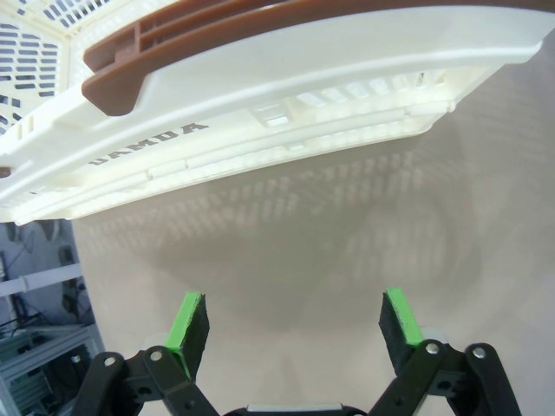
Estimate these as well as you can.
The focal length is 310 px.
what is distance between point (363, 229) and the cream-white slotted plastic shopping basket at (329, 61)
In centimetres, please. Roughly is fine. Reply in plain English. Close to 19 centimetres.
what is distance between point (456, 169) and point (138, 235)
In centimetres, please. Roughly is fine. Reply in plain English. Close to 30 centimetres.
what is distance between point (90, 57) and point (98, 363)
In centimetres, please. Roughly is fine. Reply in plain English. Close to 9 centimetres.
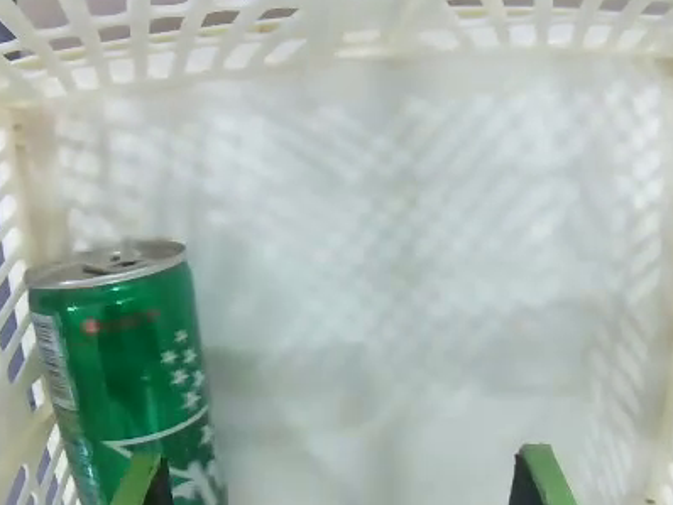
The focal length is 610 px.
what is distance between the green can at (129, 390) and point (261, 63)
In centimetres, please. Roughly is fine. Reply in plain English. Close to 10 centimetres.
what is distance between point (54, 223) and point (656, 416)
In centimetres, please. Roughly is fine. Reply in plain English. Close to 24 centimetres.
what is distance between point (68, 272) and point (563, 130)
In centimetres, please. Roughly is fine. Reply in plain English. Close to 16 centimetres.
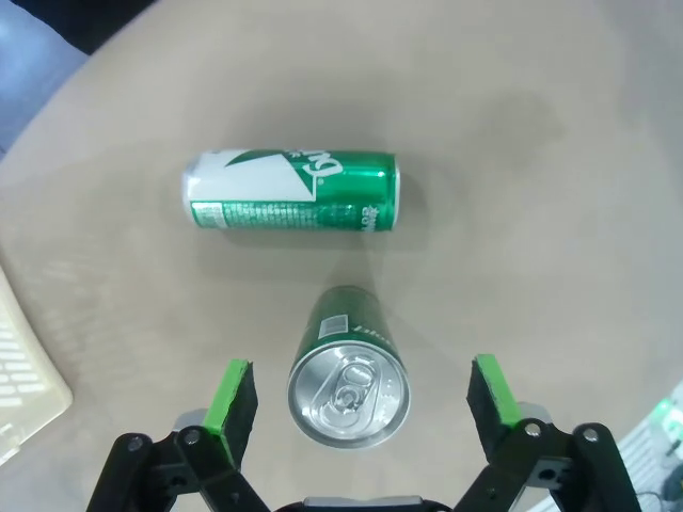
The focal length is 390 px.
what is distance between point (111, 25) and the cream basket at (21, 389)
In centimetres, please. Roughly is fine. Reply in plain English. Close to 33 centimetres.
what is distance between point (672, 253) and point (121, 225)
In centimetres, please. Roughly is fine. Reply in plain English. Close to 50 centimetres.
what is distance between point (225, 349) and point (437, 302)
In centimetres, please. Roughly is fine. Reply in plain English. Close to 16 centimetres.
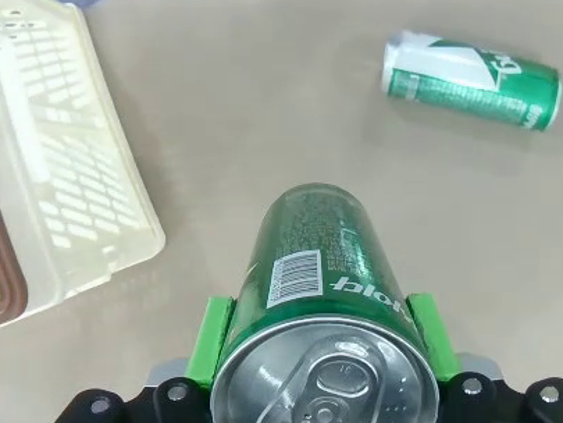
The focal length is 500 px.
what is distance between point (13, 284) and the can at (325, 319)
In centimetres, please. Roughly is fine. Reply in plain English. Close to 20 centimetres.
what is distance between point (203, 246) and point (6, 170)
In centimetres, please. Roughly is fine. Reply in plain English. Close to 20 centimetres.
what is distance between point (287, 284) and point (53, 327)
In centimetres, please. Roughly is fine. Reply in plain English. Close to 43 centimetres.
